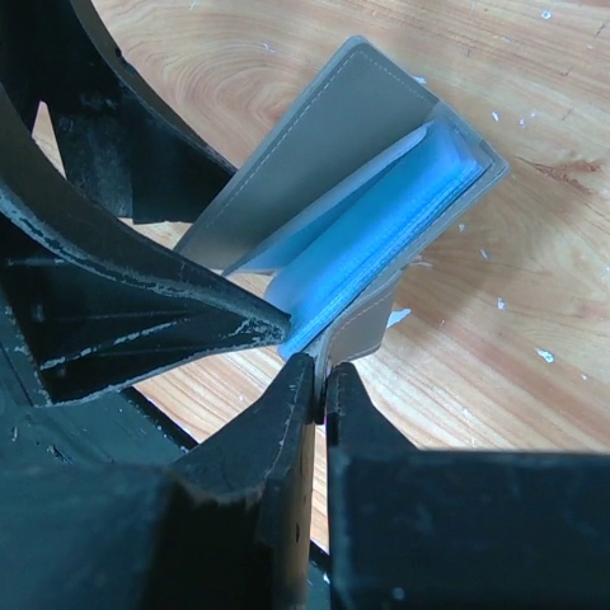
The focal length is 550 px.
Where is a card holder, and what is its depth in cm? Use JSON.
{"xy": [364, 115], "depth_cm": 17.3}
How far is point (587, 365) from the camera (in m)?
0.205
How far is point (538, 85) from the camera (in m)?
0.207
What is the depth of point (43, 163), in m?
0.116
